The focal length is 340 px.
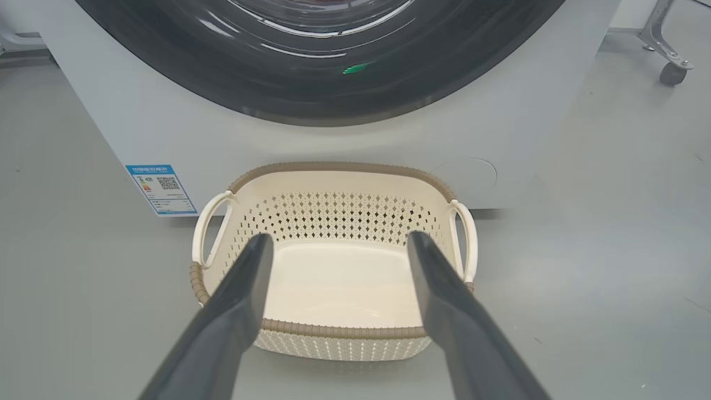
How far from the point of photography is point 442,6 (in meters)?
0.320

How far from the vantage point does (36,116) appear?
2.570 feet

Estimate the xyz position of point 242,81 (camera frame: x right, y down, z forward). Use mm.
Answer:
(-113, -119, 340)

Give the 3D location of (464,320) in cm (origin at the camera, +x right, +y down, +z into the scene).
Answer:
(2.3, 2.6, 7.4)

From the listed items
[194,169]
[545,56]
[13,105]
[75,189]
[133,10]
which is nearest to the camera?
[133,10]

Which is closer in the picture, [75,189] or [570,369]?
[570,369]

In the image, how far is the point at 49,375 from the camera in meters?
0.395

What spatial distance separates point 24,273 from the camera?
1.627 ft

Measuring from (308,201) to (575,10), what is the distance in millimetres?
371

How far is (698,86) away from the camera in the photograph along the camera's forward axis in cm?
93.6

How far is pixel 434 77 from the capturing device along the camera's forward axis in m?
0.342

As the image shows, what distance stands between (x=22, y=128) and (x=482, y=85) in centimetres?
100.0

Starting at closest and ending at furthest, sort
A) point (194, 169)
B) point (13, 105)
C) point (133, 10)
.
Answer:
point (133, 10) < point (194, 169) < point (13, 105)

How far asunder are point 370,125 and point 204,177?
24.9 centimetres

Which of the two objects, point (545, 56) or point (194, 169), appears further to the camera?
point (194, 169)

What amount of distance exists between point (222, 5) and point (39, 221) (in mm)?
551

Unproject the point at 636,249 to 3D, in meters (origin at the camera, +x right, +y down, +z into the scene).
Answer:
(0.450, 0.080, 0.561)

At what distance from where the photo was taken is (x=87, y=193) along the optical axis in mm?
616

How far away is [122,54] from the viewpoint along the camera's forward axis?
0.352m

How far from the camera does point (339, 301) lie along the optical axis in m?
0.473

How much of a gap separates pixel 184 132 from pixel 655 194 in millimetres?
808

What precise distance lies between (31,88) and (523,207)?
1.251 meters

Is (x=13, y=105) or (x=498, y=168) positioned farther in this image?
(x=13, y=105)
